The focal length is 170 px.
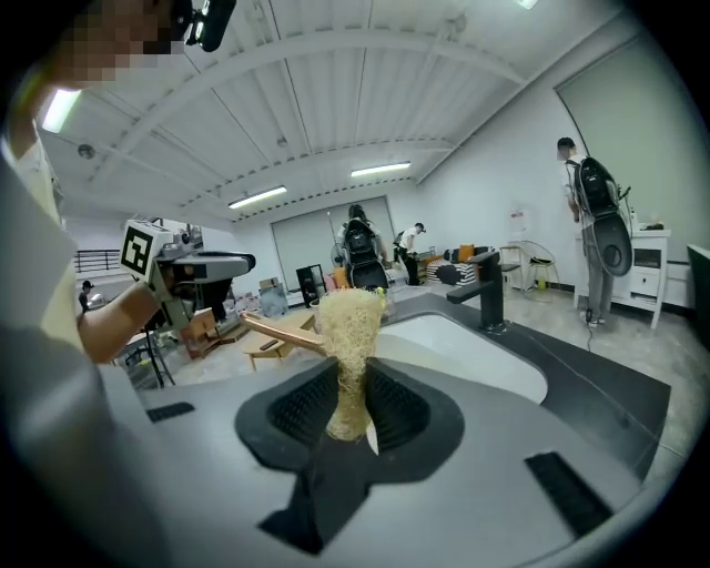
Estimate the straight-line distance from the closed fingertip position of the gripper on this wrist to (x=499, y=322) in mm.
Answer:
422

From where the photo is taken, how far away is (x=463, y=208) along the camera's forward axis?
3064mm

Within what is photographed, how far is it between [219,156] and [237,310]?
3.40 meters

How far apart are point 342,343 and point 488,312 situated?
1.304ft

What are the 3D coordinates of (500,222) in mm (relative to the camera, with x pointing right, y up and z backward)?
(2505, 927, -2251)

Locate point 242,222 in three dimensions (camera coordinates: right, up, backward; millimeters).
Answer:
(-3297, 1595, -4267)

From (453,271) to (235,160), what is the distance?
169.01 inches

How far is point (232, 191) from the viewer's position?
2.60m

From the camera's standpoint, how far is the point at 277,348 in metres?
1.28

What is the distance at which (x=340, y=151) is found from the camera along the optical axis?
8.172 ft

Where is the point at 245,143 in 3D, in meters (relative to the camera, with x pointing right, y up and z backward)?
(-1.508, 1.845, -1.707)

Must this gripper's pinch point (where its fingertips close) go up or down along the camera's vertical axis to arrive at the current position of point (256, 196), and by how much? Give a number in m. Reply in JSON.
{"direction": "up", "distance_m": 1.541}

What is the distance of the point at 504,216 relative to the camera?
7.061ft

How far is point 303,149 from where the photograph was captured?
2.25 m

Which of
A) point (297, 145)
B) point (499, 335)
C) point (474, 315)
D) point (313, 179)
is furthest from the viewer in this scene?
point (313, 179)

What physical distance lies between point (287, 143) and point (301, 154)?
1.231 feet

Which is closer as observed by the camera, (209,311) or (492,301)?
(492,301)

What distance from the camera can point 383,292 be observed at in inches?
22.76

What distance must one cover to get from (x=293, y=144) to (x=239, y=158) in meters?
0.86

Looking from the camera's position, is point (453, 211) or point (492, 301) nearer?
point (492, 301)

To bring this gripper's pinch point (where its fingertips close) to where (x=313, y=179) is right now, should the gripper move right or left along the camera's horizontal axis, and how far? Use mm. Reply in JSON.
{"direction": "left", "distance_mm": 906}

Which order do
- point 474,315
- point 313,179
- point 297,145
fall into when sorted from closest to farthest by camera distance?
point 474,315 → point 297,145 → point 313,179

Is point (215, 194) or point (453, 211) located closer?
point (215, 194)

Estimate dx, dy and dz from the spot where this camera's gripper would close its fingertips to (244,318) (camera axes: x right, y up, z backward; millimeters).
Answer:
(-161, -12, -119)

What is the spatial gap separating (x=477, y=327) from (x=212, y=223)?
204.04 inches

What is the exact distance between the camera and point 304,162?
248.5 centimetres

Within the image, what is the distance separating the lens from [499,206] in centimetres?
217.7
